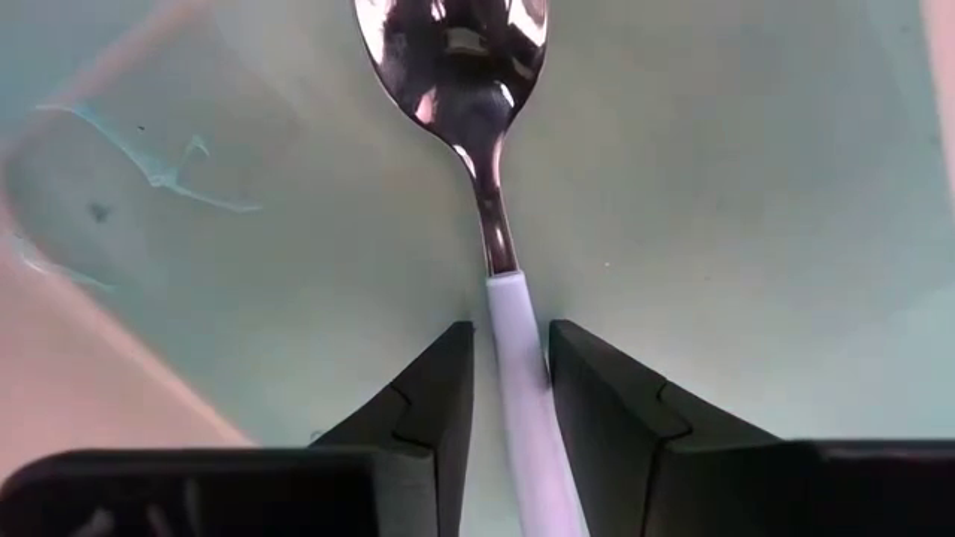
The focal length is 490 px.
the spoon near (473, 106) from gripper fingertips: 5 centimeters
